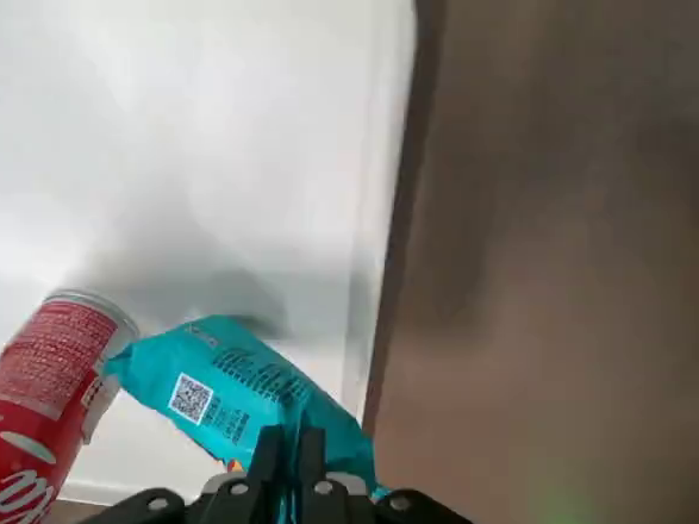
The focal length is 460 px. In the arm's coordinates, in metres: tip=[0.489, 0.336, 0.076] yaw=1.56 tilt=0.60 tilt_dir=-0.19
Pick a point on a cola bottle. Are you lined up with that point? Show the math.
Cola bottle: pixel (19, 406)
Going straight down, the gripper lands at: (320, 300)
Gap right in the picture ≈ -0.110 m
Gap up in the picture ≈ -0.007 m
Picture right, in the arm's axes = (cos(yaw), sin(yaw)) = (cos(1.56), sin(1.56)) = (0.011, 1.000)
Picture up, in the arm's axes = (-sin(yaw), cos(yaw)) = (-1.000, 0.011)
Move = gap right * picture right + gap up * picture up = -0.110 * (0.011, 1.000) + (-0.007) * (-1.000, 0.011) = (0.006, -0.110) m
New position = tip + move = (0.489, 0.336) + (0.006, -0.110) = (0.495, 0.226) m
Distance to move = sqrt(0.006^2 + (-0.110)^2) = 0.110 m
Lined up (within 0.02 m)? 0.110 >= 0.02, so no
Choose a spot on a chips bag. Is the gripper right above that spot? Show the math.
Chips bag: pixel (241, 386)
Going straight down, the gripper lands at: (320, 300)
Gap right in the picture ≈ -0.020 m
Gap up in the picture ≈ 0.013 m, after correcting for the viewing angle (in raw pixels, the point is below the landing spot)
Picture right, in the arm's axes = (cos(yaw), sin(yaw)) = (cos(1.56), sin(1.56)) = (0.011, 1.000)
Picture up, in the arm's axes = (-sin(yaw), cos(yaw)) = (-1.000, 0.011)
Move = gap right * picture right + gap up * picture up = -0.020 * (0.011, 1.000) + 0.013 * (-1.000, 0.011) = (-0.013, -0.020) m
New position = tip + move = (0.489, 0.336) + (-0.013, -0.020) = (0.476, 0.316) m
Distance to move = sqrt((-0.013)^2 + (-0.020)^2) = 0.024 m
Lined up (within 0.02 m)? 0.024 >= 0.02, so no
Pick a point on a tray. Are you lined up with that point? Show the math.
Tray: pixel (176, 130)
Going straight down, the gripper lands at: (320, 300)
Gap right in the picture ≈ -0.051 m
Gap up in the picture ≈ 0.078 m
Picture right, in the arm's axes = (cos(yaw), sin(yaw)) = (cos(1.56), sin(1.56)) = (0.011, 1.000)
Picture up, in the arm's axes = (-sin(yaw), cos(yaw)) = (-1.000, 0.011)
Move = gap right * picture right + gap up * picture up = -0.051 * (0.011, 1.000) + 0.078 * (-1.000, 0.011) = (-0.079, -0.050) m
New position = tip + move = (0.489, 0.336) + (-0.079, -0.050) = (0.410, 0.286) m
Distance to move = sqrt((-0.079)^2 + (-0.050)^2) = 0.093 m
Lined up (within 0.02 m)? 0.093 >= 0.02, so no
